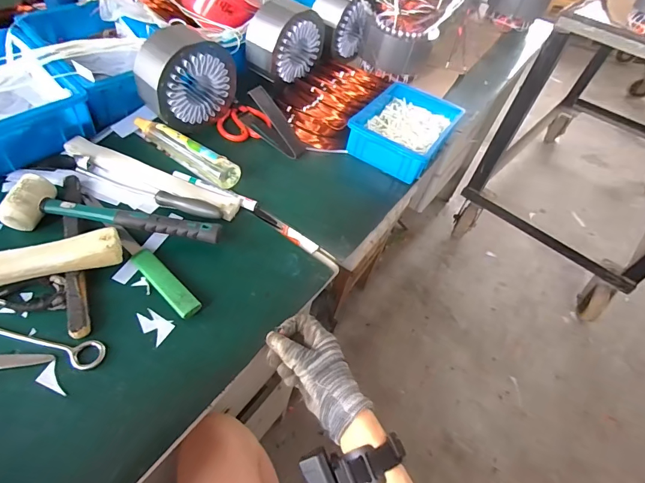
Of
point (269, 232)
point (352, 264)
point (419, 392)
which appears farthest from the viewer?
point (419, 392)

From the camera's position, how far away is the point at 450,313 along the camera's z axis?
136.1 cm

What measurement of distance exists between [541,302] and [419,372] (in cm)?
54.8

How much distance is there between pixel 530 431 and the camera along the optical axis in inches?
45.73

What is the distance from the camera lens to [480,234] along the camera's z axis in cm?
163.2

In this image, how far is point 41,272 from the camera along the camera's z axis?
439mm

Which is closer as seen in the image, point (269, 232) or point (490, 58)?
point (269, 232)

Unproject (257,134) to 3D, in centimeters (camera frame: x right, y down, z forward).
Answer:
(-11.5, -18.6, 68.6)

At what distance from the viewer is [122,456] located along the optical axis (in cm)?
36.0

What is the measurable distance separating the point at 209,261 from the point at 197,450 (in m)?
0.249

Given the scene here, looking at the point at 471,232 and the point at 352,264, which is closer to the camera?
the point at 352,264

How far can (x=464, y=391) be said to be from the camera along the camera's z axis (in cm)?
120.5

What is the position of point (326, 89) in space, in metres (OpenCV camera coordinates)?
(0.004, -0.283, 0.748)

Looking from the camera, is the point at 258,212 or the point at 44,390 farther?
the point at 258,212

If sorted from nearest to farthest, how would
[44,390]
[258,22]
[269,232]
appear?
1. [44,390]
2. [269,232]
3. [258,22]

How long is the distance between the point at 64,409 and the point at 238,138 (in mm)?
467

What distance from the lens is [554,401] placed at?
120.0 centimetres

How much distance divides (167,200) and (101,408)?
0.278 metres

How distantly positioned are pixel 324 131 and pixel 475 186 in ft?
3.036

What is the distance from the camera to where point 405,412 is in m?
1.136

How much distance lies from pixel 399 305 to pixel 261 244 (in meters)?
0.904

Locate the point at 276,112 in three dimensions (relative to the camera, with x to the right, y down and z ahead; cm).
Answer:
(-7.7, -21.1, 65.1)

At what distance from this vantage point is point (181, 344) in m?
0.439
